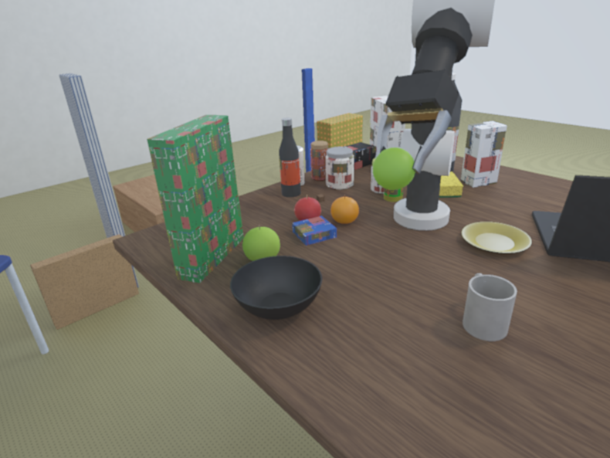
- the mug located at 489,311 depth from viewpoint (cm): 66.8
- the bowl located at 276,286 or the box located at 314,230 nearer camera: bowl
- farther from lens, the plate located at 496,237 or the spot at pixel 475,168: spot at pixel 475,168
- which farther the spot at pixel 547,321 or the spot at pixel 169,439: spot at pixel 169,439
- the spot at pixel 249,210 depth value (cm): 119.8
- the spot at pixel 579,201 camera range (cm): 81.5
- direct distance the box located at 314,230–the plate located at 496,237 (cm): 43.3
- the spot at pixel 308,273 distance to camera (cm): 82.5
